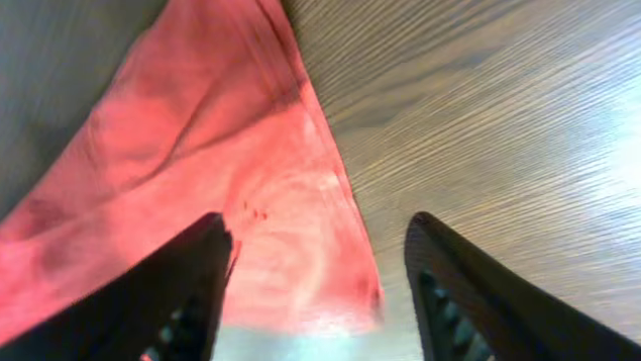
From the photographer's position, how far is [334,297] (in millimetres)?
252

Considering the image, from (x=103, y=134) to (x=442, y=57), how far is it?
0.259m

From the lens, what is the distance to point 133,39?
22.0 centimetres

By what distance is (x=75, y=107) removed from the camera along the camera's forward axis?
0.895ft

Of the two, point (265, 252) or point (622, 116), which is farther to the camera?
point (265, 252)

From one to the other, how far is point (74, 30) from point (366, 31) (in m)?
0.220

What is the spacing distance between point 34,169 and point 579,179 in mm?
464

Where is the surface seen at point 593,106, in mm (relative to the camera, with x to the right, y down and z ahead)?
(119, -32, 143)

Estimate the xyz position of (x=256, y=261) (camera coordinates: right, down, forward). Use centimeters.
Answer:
(-5.2, 6.6, 26.9)

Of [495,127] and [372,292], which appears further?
[372,292]

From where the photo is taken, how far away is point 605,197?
0.156 m

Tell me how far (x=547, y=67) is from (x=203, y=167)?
8.56 inches

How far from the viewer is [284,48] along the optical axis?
18.4cm

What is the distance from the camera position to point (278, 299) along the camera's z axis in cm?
28.0

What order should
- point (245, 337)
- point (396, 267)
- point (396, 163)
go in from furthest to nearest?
point (245, 337), point (396, 267), point (396, 163)

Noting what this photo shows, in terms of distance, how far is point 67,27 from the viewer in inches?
9.38

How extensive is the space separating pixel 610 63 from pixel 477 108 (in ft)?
0.168

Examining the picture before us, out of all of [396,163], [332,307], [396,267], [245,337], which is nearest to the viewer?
[396,163]

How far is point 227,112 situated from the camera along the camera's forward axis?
21.7cm

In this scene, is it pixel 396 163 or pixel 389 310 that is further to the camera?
pixel 389 310

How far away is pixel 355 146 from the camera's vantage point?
193 millimetres

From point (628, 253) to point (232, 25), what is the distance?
242 mm

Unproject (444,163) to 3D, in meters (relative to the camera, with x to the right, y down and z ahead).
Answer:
(0.067, -0.009, 0.178)
